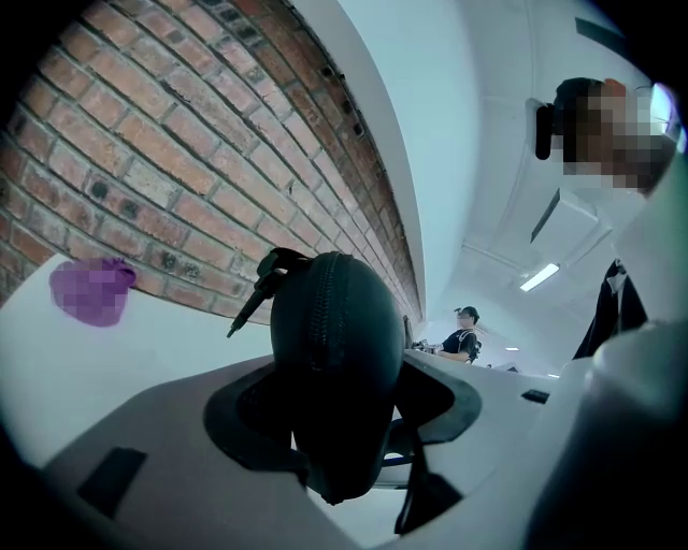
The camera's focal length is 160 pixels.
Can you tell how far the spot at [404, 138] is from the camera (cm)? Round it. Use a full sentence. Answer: The range from the camera to the spot at [404, 138] is 36 cm.
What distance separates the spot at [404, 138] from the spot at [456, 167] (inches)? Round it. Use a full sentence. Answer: A string stretched from the spot at [404, 138] to the spot at [456, 167] would measure 28 in.
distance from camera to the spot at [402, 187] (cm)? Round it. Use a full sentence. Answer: From the lens, the spot at [402, 187] is about 54 cm away.
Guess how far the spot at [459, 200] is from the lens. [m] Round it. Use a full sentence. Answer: In camera coordinates, the spot at [459, 200] has a depth of 1.13 m.
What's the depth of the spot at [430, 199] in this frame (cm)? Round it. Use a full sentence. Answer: The spot at [430, 199] sits 65 cm from the camera.
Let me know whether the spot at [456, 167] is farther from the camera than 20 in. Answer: yes
